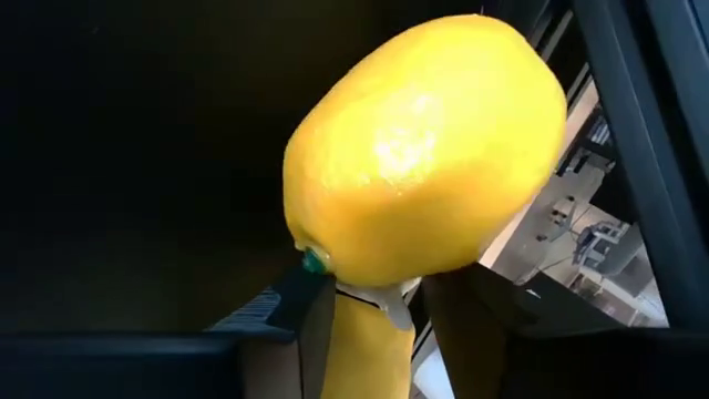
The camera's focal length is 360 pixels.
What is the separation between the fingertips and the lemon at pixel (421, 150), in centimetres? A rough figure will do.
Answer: 5
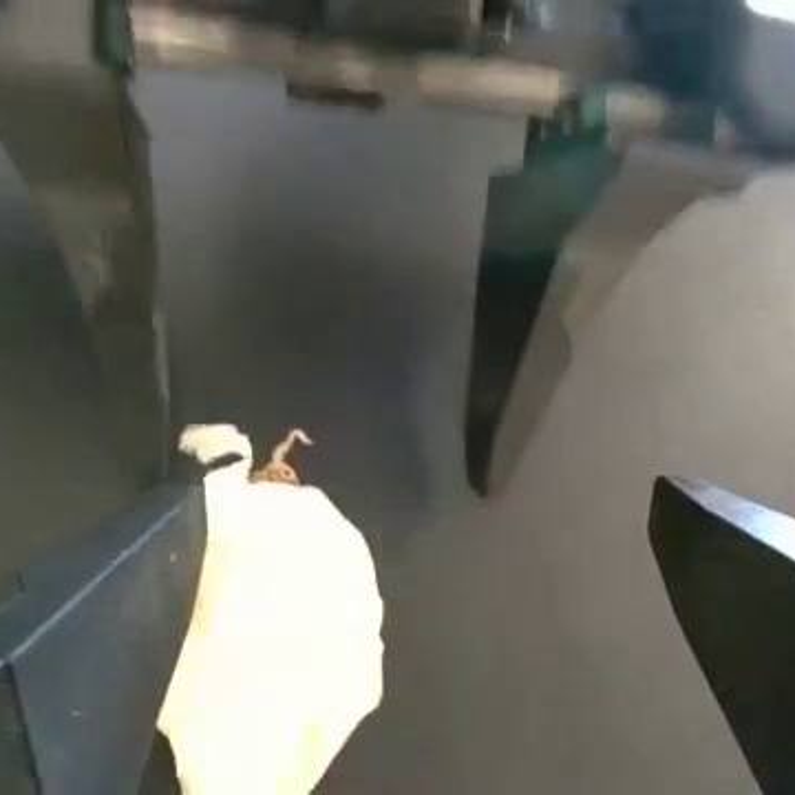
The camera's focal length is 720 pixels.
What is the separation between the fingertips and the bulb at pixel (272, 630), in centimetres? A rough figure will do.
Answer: 3
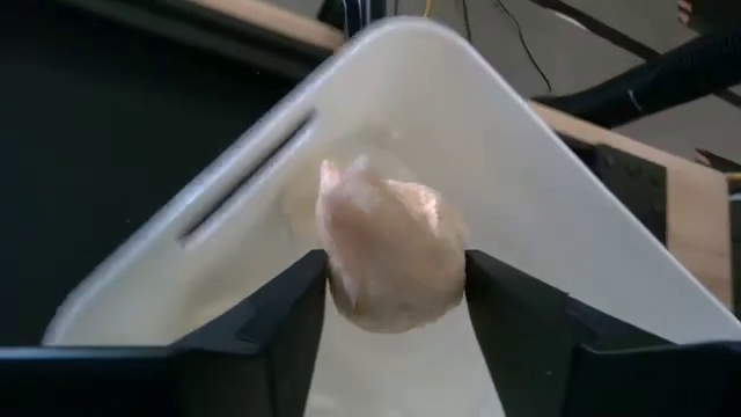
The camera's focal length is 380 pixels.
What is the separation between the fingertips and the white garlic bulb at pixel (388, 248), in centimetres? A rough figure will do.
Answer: 1
